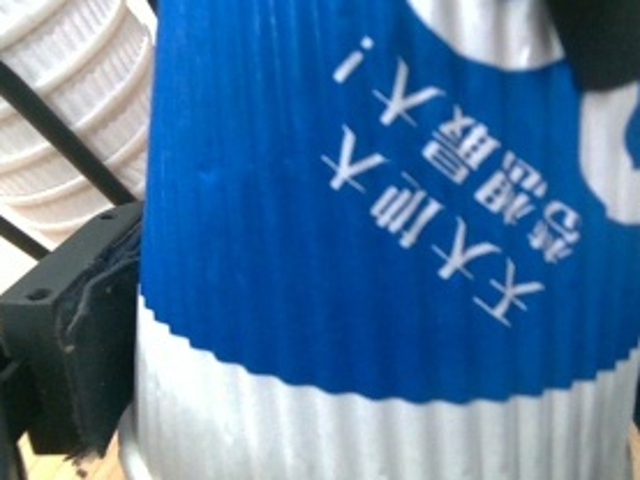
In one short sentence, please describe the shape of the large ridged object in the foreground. It is rounded, like a cylinder or a cup.
distance from camera to the cup at (x=387, y=227)? A rough figure will do. Estimated at 5 cm.
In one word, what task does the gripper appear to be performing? Grasping
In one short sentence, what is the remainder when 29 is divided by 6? The remainder is 5.
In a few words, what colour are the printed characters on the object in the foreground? White
